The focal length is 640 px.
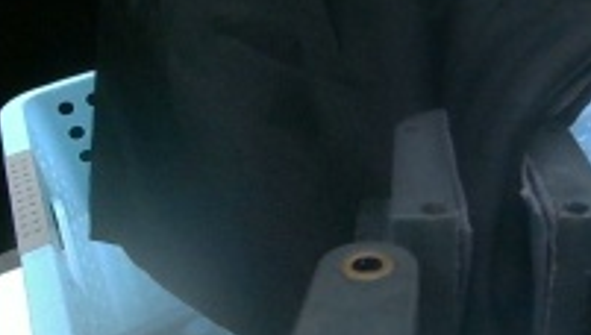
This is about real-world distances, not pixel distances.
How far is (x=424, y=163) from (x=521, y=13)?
36mm

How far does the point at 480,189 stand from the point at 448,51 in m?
0.04

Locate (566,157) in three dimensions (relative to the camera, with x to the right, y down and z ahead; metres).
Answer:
(0.039, -0.001, 0.087)

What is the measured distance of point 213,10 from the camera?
0.490 ft

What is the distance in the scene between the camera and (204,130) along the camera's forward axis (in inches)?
5.78

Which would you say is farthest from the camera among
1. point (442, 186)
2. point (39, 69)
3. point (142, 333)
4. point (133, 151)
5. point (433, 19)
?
point (39, 69)

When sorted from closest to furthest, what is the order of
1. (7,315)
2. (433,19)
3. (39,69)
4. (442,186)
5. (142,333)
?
(442,186) → (433,19) → (142,333) → (7,315) → (39,69)

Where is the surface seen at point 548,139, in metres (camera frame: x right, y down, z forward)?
(0.038, -0.004, 0.092)

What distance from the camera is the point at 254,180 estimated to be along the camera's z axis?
0.476 ft

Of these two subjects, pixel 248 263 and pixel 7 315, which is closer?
pixel 248 263

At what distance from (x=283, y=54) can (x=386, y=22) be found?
0.03 meters

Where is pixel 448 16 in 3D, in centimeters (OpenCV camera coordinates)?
(3.1, -3.1, 12.4)

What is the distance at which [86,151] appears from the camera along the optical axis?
404 mm

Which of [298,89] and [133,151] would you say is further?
[133,151]

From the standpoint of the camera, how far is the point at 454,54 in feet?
0.39

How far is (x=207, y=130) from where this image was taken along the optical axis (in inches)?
5.77

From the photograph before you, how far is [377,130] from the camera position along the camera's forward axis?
4.99 inches

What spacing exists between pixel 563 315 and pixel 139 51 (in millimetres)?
119

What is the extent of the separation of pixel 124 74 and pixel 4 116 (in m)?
0.21

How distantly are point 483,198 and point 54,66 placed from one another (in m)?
1.09

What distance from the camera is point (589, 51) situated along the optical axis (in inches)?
3.65

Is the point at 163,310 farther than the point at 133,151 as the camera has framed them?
Yes

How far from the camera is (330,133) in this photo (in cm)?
13.8
